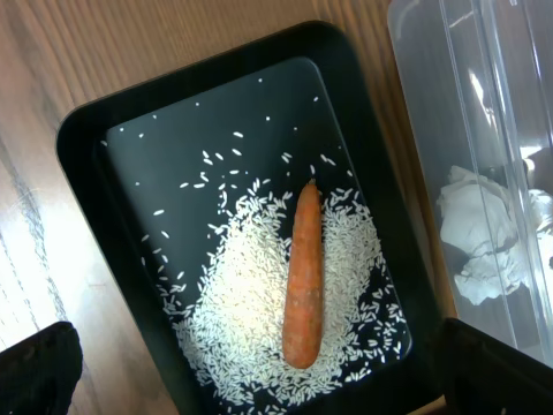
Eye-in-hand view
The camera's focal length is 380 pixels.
<question>the camera and the shallow black rectangular tray near x=82, y=127 more than 40 cm apart?</question>
<answer>no</answer>
<question>What's the camera depth reading for the small orange carrot near x=303, y=277? A rough figure will do.</question>
<answer>The depth is 26 cm.</answer>
<question>How much distance separates the camera from point x=275, y=182? A rough figure will do.</question>
<answer>27 cm, roughly.</answer>
<question>What is the distance between the shallow black rectangular tray near x=82, y=127 and the small orange carrot near x=303, y=277, measured point to point? A rough figure will do.</question>
<answer>Roughly 17 cm in a straight line.</answer>
<question>Point x=483, y=48 from point x=263, y=160, distance? A rough figure will do.</question>
<answer>It comes to 14 cm.</answer>
<question>What distance separates point x=263, y=160 from the camera? A rough figure will do.</question>
<answer>Its depth is about 27 cm.</answer>
